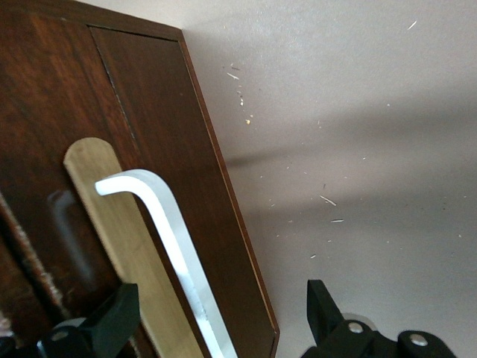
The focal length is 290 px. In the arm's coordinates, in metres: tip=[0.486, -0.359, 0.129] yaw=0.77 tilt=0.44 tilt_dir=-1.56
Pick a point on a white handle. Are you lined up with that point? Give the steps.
White handle: at (168, 224)
Where the gripper would land: (222, 291)
Offset right in the image ≈ -0.018 m
Offset up in the image ≈ 0.052 m
Image right, in the arm's axes = (cos(yaw), sin(yaw)) = (cos(0.77), sin(0.77)) = (0.718, 0.696)
Image up, in the arm's axes = (-sin(yaw), cos(yaw)) = (-0.696, 0.718)
Move = offset right × image right + offset up × image up = -0.018 × (0.718, 0.696) + 0.052 × (-0.696, 0.718) = (-0.049, 0.025) m
Goal = tip + move = (0.486, -0.359) + (-0.049, 0.025) = (0.437, -0.334) m
Distance to move = √((-0.049)² + 0.025²) = 0.055 m
Lined up (within 0.02 m)? 0.055 ≥ 0.02, so no
